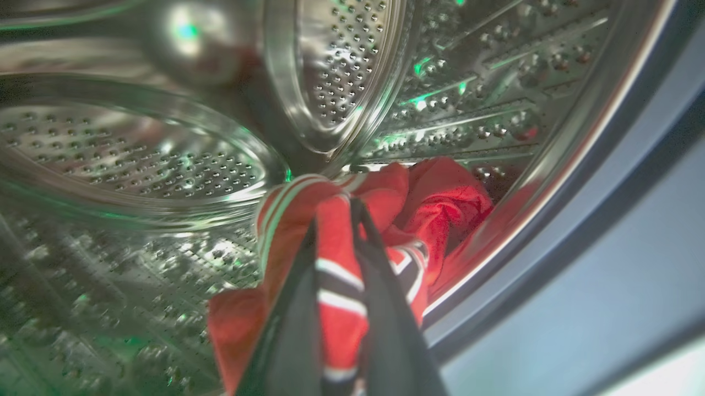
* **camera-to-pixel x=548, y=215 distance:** 18.2 cm
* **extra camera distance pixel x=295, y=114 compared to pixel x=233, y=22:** 10.4 cm
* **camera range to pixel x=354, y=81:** 40.4 cm
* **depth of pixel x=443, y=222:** 25.6 cm
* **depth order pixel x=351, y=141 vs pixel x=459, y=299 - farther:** pixel x=351, y=141
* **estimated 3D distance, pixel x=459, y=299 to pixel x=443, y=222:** 6.9 cm
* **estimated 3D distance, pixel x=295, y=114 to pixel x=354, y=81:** 10.1 cm
